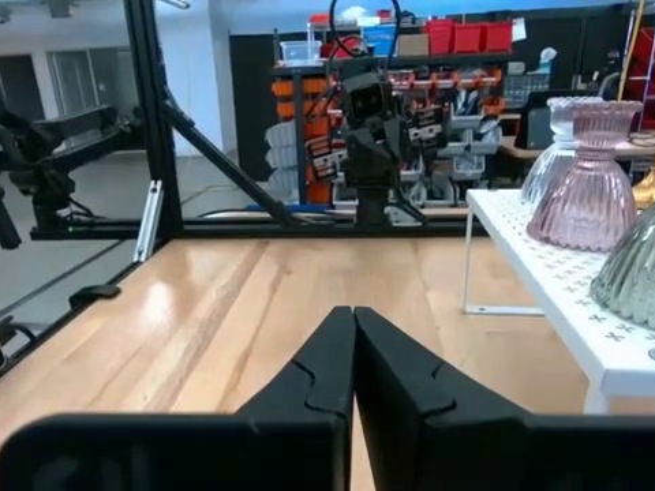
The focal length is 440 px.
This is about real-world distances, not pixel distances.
Input: Measure the spot at (160, 74) to the spot at (393, 431), straight line.
Output: 30.3 inches
Input: I want to know how far the spot at (367, 465) is from the spot at (74, 233).
Output: 29.2 inches
Input: Which of these is closer to the viewer: the spot at (285, 296) or the spot at (74, 233)?
Output: the spot at (285, 296)
